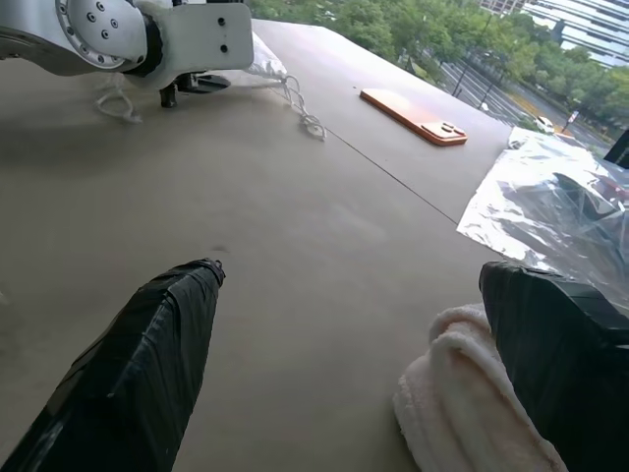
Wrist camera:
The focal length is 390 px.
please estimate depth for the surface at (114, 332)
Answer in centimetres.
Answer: around 6.3 centimetres
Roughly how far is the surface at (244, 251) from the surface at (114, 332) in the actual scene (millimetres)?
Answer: around 178 millimetres
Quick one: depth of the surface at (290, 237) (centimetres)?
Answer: around 26.5 centimetres
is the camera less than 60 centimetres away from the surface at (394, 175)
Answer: yep
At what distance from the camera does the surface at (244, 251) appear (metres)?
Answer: around 0.241 metres
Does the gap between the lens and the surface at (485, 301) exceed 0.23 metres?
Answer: nope
